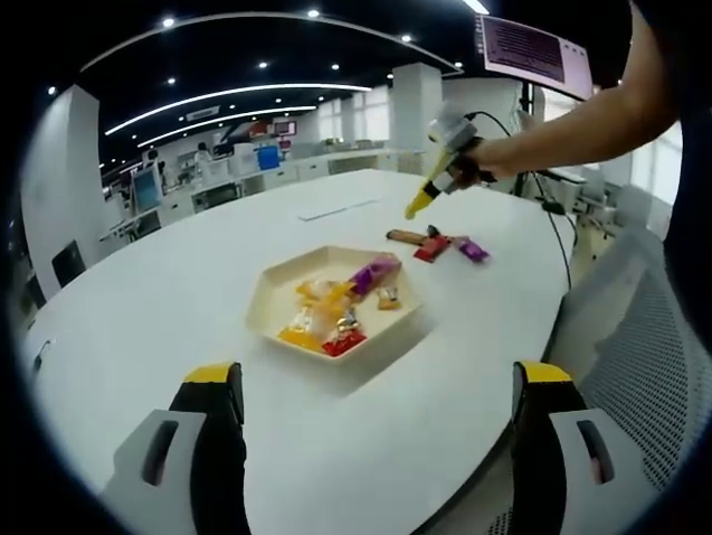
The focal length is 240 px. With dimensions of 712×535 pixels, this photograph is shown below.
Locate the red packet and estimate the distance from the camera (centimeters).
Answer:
[433,249], 39.8 centimeters

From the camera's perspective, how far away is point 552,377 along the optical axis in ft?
0.21

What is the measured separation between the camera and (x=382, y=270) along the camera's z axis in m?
0.32

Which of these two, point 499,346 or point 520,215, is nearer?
point 499,346

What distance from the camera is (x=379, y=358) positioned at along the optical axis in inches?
8.97

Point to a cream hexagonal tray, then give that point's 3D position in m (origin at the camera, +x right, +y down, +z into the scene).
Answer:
(267, 303), at (-0.117, 0.048, 0.295)

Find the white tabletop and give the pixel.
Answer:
(155, 301)

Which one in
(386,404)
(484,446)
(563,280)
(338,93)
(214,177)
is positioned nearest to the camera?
(484,446)

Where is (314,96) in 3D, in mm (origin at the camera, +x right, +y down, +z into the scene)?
(-1286, -4907, 5471)

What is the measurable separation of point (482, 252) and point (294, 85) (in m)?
5.91

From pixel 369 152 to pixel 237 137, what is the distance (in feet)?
16.11

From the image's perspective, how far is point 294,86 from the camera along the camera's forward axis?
166.65 inches

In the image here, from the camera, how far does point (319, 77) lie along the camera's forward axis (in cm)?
426.4

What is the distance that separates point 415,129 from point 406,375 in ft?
15.17

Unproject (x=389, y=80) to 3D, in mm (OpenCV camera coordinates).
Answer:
(728, -4562, 4386)

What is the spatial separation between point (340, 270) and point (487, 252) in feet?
0.91

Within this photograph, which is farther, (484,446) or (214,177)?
(214,177)

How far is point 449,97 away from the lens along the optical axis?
3.92 m

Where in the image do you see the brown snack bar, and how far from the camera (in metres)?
(406,236), 0.450 metres

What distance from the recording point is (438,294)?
0.31 meters

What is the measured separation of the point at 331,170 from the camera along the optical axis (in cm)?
316.9
